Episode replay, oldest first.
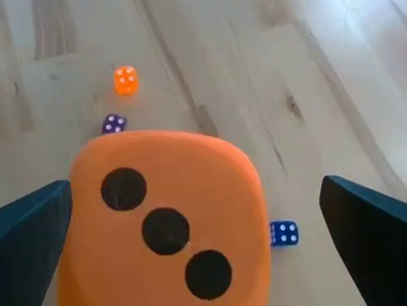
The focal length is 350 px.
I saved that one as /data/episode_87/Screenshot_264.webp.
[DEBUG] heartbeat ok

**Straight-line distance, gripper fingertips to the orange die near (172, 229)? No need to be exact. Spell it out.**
three centimetres

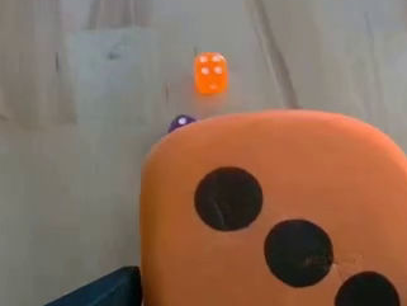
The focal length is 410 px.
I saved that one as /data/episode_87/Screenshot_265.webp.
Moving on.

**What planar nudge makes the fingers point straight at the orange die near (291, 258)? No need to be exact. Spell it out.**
zero centimetres to the left and one centimetre up

